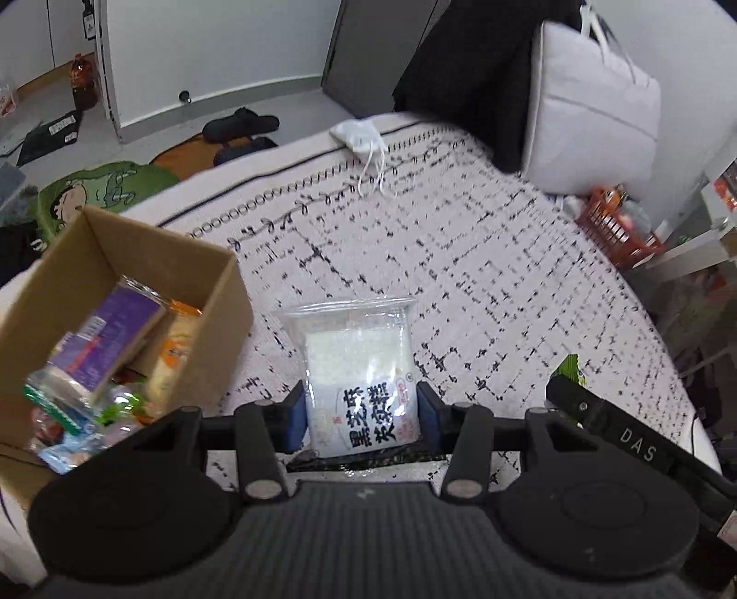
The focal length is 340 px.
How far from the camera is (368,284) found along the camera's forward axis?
312 mm

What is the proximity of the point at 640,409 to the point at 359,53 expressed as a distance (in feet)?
4.603

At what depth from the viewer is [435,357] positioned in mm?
293

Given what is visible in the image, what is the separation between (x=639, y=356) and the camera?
0.351 meters

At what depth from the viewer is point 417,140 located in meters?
0.439

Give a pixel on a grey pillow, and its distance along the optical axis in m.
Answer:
[594, 106], 0.370 m

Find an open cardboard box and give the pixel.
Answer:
[92,258]

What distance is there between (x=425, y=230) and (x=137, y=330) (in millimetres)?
293

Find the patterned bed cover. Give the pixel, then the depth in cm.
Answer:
(484, 258), 36.2 cm

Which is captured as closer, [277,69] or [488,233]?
[488,233]

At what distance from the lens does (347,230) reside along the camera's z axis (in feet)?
1.101

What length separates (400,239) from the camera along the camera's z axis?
0.344 m

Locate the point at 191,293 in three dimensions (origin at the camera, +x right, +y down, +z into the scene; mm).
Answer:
(-128, -10, 231)

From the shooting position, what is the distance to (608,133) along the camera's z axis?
40.0cm

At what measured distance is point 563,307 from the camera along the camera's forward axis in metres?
0.356

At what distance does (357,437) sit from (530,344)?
0.858 ft

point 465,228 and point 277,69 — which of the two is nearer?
point 465,228

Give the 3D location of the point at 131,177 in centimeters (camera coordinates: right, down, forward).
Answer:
(-72.2, -40.3, 83.0)

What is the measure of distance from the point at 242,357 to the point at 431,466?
0.559ft

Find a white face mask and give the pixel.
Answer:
(362, 138)

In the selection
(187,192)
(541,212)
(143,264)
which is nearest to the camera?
(143,264)
